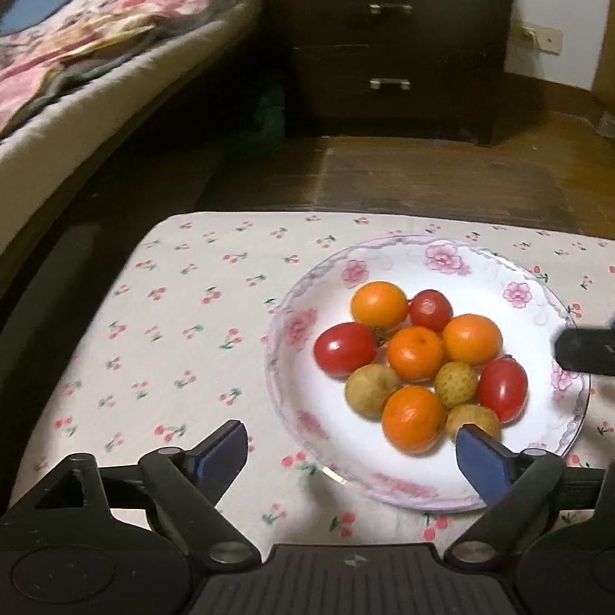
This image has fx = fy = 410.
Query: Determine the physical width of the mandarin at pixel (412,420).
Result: 1.2 in wide.
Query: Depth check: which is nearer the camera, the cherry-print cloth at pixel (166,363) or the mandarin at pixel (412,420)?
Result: That's the mandarin.
